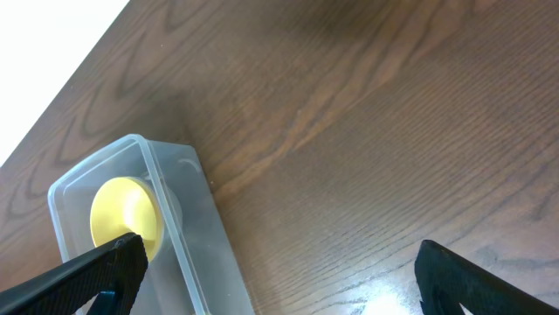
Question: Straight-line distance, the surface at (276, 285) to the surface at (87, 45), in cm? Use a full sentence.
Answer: Taking depth into account, the surface at (276, 285) and the surface at (87, 45) are 48.4 centimeters apart.

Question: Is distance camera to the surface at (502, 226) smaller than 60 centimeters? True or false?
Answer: True

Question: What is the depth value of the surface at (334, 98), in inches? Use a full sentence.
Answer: Along the camera's viewing axis, the surface at (334, 98) is 12.4 inches out.

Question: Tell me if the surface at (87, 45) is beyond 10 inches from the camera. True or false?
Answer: True

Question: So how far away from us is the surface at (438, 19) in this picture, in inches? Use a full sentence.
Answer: The distance from the camera to the surface at (438, 19) is 10.8 inches.

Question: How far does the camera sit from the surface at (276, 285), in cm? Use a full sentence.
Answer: The distance from the camera to the surface at (276, 285) is 34.4 centimeters.

